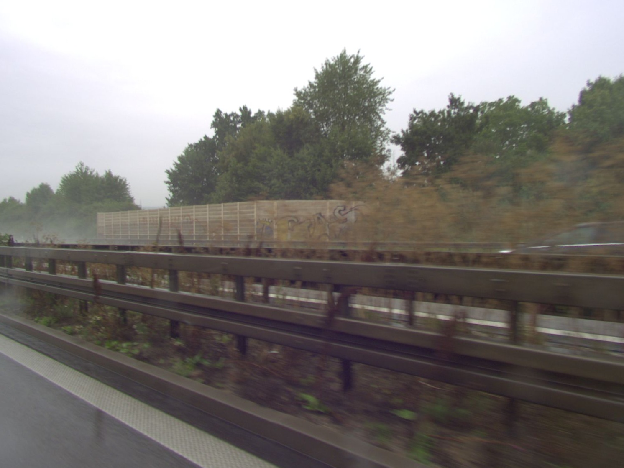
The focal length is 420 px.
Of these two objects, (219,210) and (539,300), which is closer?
(539,300)

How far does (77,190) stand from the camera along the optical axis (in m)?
74.2

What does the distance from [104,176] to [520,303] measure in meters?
79.4

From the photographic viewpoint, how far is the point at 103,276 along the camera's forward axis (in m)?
8.92

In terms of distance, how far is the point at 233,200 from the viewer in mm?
37075

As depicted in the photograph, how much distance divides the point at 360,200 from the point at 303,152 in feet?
23.4

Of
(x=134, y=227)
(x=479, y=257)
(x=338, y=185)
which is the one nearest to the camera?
(x=479, y=257)

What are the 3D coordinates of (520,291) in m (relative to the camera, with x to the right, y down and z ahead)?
(1.28, 0.34, 2.66)

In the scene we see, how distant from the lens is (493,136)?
41.2 meters

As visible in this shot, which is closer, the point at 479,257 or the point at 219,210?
the point at 479,257

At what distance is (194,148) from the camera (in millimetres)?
63376

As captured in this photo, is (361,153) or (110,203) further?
(110,203)

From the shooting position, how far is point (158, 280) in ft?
25.1

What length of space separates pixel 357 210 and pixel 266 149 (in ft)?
48.2

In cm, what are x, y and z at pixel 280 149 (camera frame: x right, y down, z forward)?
(-297, -761, 3866)

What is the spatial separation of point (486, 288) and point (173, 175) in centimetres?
6036

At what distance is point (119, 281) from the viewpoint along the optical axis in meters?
9.06

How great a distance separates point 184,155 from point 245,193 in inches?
1231

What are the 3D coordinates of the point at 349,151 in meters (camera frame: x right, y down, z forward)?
(3.01, -6.56, 34.31)

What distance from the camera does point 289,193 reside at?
112 feet

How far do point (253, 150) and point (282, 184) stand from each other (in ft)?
28.9

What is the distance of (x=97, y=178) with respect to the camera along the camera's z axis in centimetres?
7220

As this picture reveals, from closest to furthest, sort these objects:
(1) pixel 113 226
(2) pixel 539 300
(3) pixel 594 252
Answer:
(2) pixel 539 300 < (3) pixel 594 252 < (1) pixel 113 226
